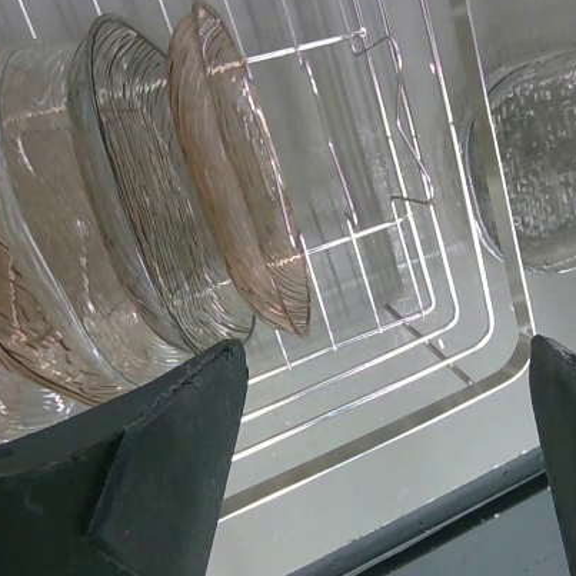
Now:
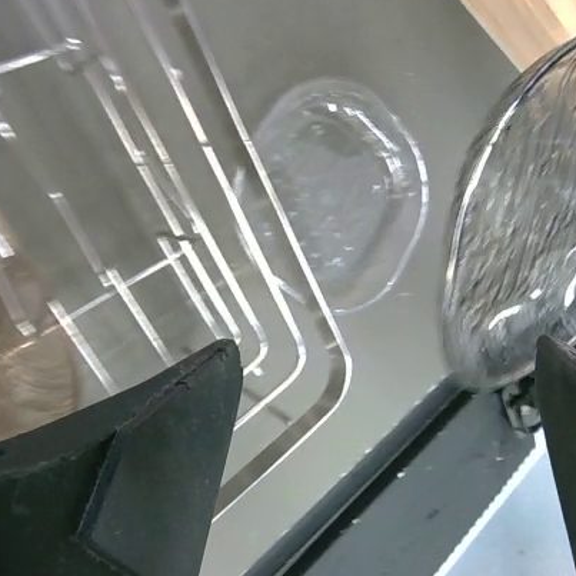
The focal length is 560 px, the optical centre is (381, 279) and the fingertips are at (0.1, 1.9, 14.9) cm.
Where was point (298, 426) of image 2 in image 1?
[478, 386]
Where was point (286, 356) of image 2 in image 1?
[477, 326]
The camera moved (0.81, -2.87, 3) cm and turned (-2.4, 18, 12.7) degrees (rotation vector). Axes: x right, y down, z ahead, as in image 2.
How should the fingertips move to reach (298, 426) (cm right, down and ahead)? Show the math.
Same point in image 1: (478, 386)
Lens distortion: small
With the camera's turn undone = (478, 386) rotated by (2.4, -18, -12.7) degrees = (320, 357)
Parallax in y = 357 - 426 = -69 px
Pixels from centre = 357 - 279 = 78 px
Depth = (focal length * move down - pixels from centre * move ahead) / parallax = (560 * (-2.87) - 78 * 3) / (-69) = (-1607.2 - 234) / (-69) = -1841.2 / (-69) = 26.7 cm
Right of the camera = (x - centre x) * depth / focal length = (298 - 381) * 26.7 / 560 = -4.0 cm
Down from the camera = (y - centre y) * depth / focal length = (426 - 279) * 26.7 / 560 = 7.0 cm
From the fingertips = (right, down, depth) - fingertips = (-4.0, 7.0, 26.7) - (0.1, 1.9, 14.9) = (-4.1, 5.1, 11.8) cm
Is that point where the fingertips would close? no
